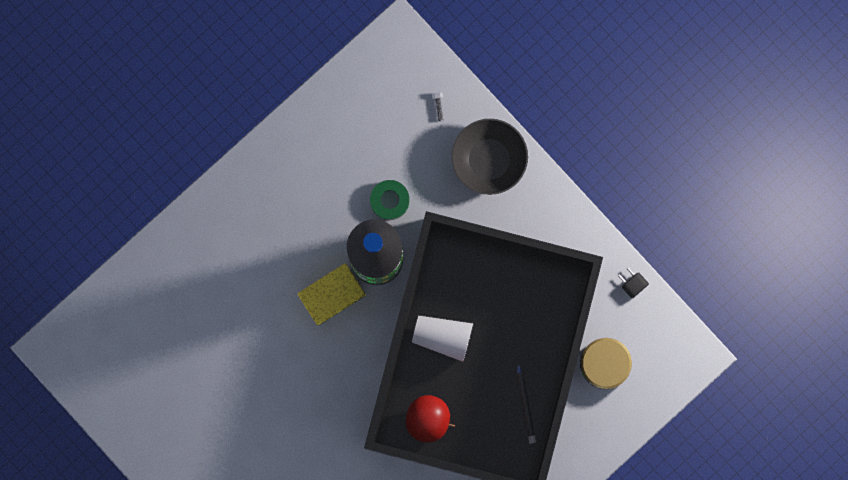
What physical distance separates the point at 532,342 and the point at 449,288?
16.5 centimetres

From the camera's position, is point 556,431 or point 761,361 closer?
point 556,431

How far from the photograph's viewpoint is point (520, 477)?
4.87 metres

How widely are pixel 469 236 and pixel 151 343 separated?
56.1 centimetres

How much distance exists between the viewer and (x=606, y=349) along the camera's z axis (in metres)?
4.86

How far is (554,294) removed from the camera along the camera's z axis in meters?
4.90

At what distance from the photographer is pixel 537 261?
193.17 inches

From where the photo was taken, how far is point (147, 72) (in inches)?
227.73

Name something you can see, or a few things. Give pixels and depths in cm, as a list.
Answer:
- sponge (331,294): 487.4 cm
- can (605,363): 485.8 cm

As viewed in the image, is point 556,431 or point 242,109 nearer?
point 556,431

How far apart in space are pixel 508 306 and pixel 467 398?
0.552ft

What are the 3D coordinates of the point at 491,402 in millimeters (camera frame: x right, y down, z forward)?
(112, 271, 4885)

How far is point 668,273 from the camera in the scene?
5743mm

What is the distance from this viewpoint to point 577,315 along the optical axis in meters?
4.90

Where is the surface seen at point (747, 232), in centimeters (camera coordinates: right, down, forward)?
(63.4, -1.5, 575.0)

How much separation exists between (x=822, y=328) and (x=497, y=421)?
108.1cm

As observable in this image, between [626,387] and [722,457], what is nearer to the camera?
[626,387]

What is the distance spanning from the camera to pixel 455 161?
16.053 ft
